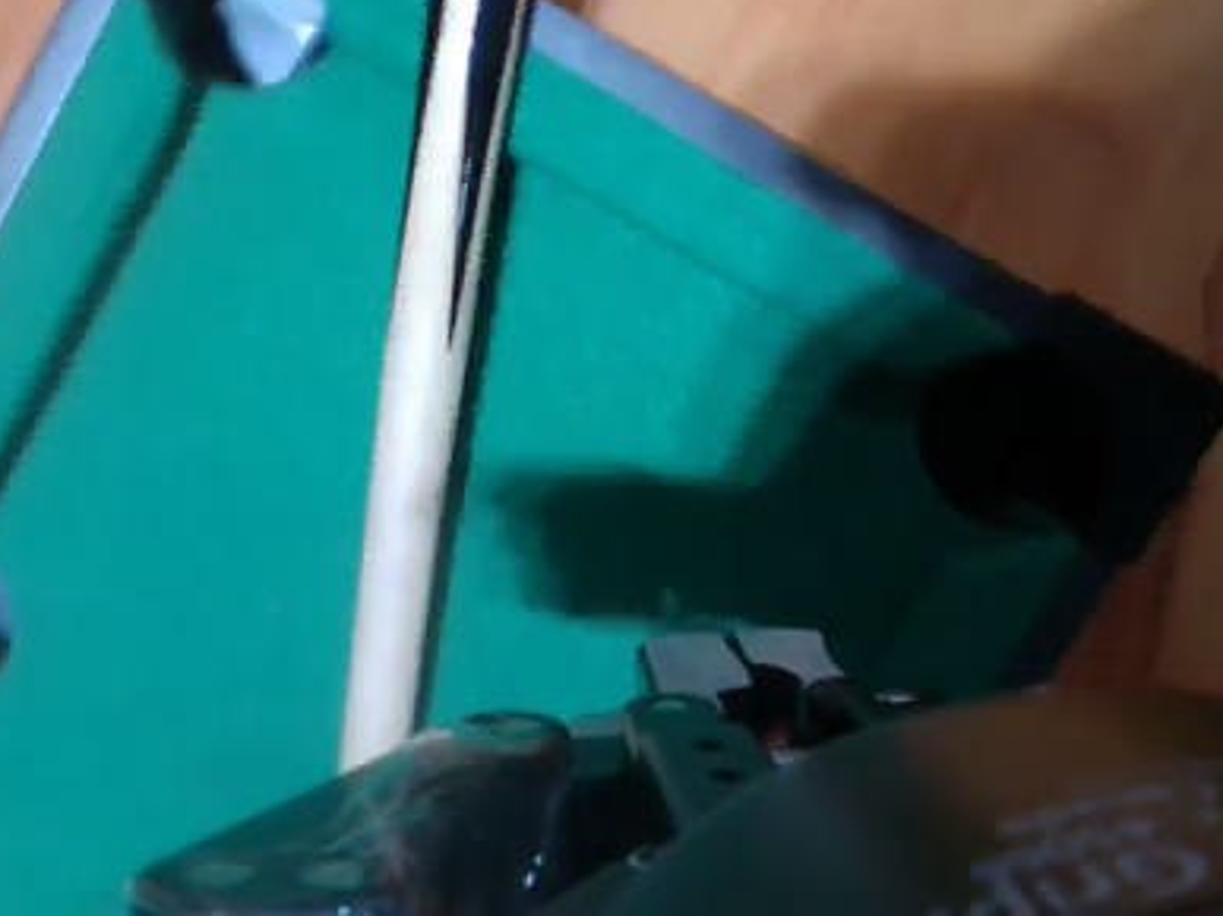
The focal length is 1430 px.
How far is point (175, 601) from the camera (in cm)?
30.0
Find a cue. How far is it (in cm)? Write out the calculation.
Location: (475, 33)
Endpoints: (399, 267), (477, 277)
Apparent size = sqrt((477 - 399)^2 + (277 - 267)^2) = 79 px
Physical size ≈ 1.5 cm
Distance from the camera = focal length * physical size / apparent size = 1430 * 1.5 / 79 = 27.2 cm
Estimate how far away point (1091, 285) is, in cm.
34.2
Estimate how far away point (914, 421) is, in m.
0.291
